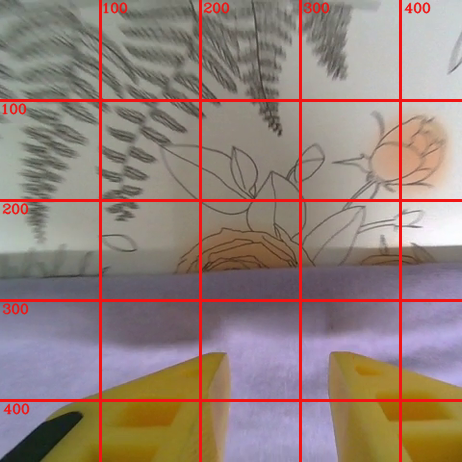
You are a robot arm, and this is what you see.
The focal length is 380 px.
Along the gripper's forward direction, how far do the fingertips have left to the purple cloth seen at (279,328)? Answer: Around 1.2 cm.
